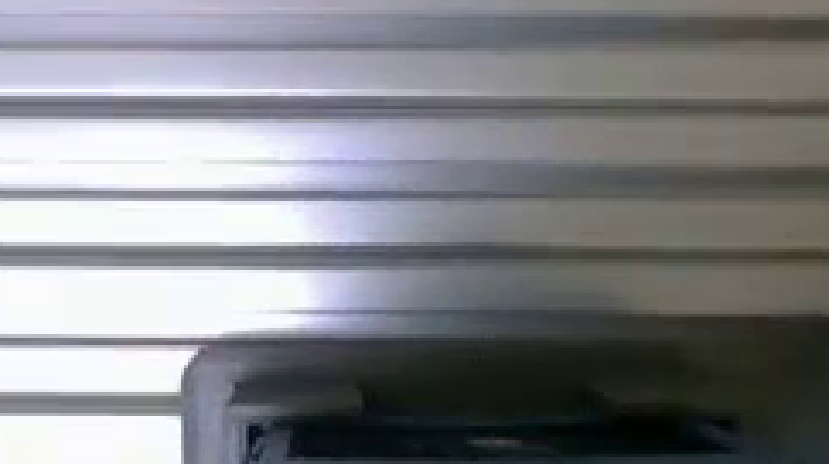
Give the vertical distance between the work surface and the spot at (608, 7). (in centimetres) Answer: 0.0 centimeters.
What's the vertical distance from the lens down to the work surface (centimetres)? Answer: 36.1 centimeters.
